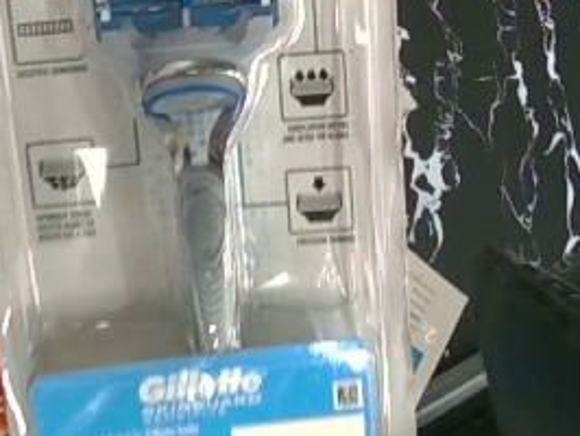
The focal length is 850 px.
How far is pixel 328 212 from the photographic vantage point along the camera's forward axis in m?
0.205

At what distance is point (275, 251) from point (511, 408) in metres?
0.083

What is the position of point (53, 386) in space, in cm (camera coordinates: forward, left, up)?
(19.5, 5.5, -3.9)

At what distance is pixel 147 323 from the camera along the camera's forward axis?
206mm

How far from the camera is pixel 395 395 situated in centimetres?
21.4

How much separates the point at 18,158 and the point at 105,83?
0.027 metres

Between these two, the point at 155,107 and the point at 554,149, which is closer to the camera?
the point at 155,107

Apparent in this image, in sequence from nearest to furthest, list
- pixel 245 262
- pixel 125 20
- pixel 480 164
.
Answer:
pixel 125 20
pixel 245 262
pixel 480 164

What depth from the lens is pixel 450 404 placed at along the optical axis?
21.13 inches

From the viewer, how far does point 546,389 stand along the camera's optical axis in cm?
12.0

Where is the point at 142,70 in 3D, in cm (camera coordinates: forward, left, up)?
(18.6, 3.3, 3.3)

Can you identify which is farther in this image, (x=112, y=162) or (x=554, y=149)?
(x=554, y=149)

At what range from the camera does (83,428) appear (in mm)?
198

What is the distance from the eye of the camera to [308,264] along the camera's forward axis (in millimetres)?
207

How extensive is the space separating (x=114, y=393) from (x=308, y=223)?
6.0 cm

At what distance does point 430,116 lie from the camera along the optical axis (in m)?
0.502

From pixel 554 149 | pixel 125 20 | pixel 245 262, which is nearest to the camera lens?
pixel 125 20

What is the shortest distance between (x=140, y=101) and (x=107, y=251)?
38 mm

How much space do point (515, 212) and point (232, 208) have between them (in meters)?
0.395

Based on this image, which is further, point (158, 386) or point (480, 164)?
point (480, 164)

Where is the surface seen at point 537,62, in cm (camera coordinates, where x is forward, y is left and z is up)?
(55.5, -16.0, 10.2)

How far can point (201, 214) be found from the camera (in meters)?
0.192

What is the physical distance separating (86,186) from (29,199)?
0.54 inches
